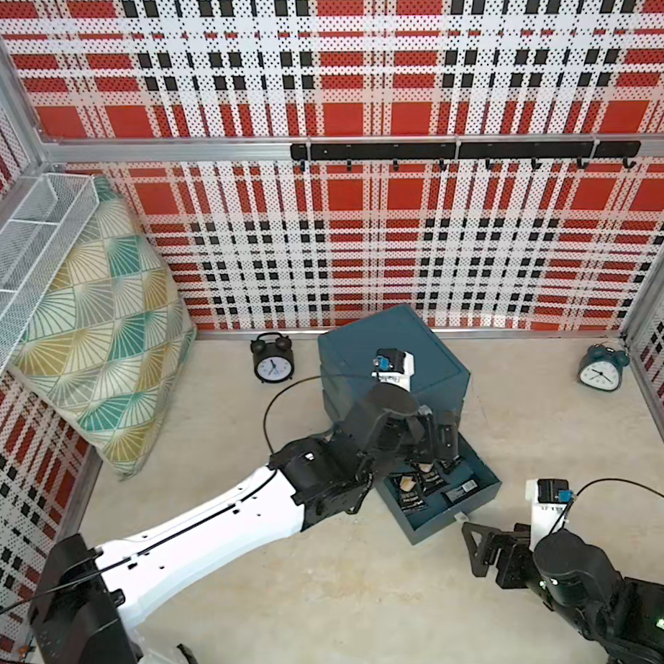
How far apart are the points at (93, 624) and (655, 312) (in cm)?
122.2
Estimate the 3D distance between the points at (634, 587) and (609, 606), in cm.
5.3
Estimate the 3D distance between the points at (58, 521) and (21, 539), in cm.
10.8
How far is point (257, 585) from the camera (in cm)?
87.2
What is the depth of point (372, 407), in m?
0.536
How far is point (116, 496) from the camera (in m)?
0.965
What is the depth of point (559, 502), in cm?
65.6
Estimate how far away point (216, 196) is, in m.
1.015
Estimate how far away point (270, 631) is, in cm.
82.9
